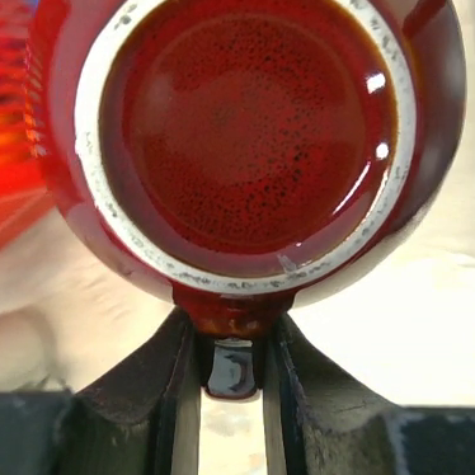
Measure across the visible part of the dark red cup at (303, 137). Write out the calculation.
Physical size ≈ 8.1 cm
Edges: (32, 137), (459, 137)
Size in the image = 459 − 32 = 427 px
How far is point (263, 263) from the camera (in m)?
0.089
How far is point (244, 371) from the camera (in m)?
0.117
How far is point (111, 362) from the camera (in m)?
0.503
